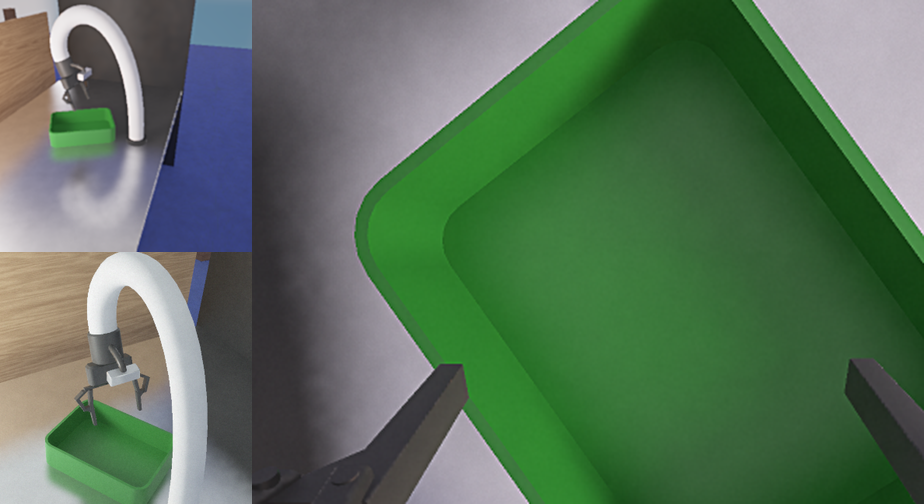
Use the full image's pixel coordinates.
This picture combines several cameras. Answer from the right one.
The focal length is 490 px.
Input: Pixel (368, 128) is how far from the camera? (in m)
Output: Depth: 0.305m.
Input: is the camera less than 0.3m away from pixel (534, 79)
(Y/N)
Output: Y
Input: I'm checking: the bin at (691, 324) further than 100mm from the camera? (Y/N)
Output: Y
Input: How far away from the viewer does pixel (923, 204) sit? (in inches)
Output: About 9.2in from the camera.
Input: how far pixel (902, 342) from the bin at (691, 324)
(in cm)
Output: They're about 11.0cm apart.
